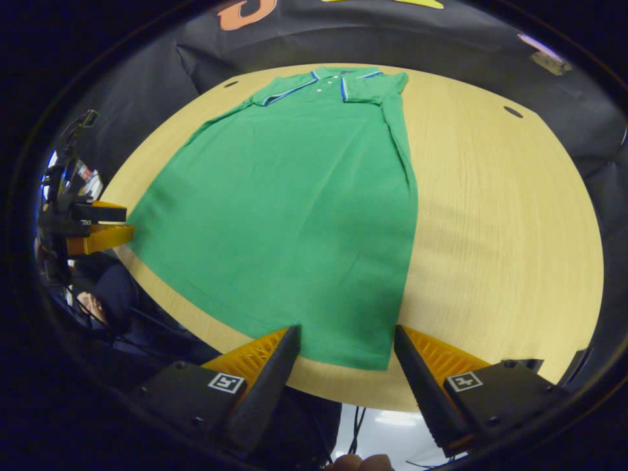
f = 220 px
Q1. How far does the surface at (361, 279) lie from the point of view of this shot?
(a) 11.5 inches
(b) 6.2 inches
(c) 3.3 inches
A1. b

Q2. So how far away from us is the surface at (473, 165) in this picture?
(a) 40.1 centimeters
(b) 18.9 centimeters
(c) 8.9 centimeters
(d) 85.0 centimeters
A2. b

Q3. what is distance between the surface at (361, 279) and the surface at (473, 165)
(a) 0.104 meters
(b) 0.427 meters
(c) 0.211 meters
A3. c

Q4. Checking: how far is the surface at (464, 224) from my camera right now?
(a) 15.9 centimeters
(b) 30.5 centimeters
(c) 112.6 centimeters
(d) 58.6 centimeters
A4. a

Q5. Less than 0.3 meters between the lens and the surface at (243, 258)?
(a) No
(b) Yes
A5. b

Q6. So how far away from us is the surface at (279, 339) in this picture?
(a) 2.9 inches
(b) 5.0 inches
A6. b

